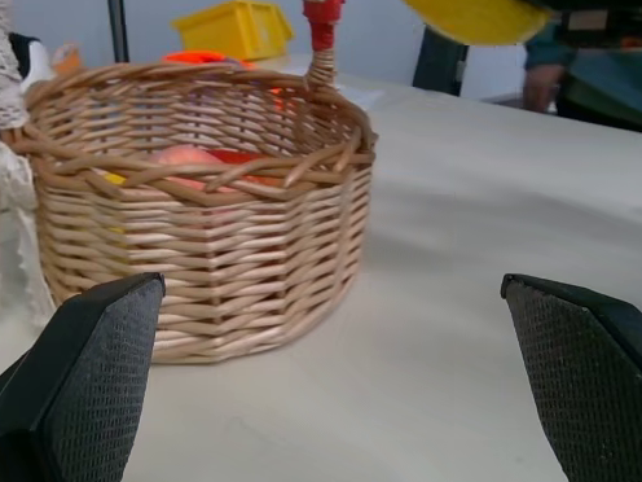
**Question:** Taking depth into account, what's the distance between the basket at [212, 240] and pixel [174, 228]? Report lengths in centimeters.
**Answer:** roughly 1.7 cm

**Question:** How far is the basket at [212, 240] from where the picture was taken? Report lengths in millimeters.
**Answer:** Somewhere near 214 mm.

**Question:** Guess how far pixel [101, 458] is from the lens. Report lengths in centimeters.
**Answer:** It's roughly 6.9 cm from the lens.

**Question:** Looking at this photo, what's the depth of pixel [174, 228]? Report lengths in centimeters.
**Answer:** The depth is 20.8 cm.

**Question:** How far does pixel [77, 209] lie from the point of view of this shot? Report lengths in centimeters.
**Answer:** 20.3 cm from the camera.

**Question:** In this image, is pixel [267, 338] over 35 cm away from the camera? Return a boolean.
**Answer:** false

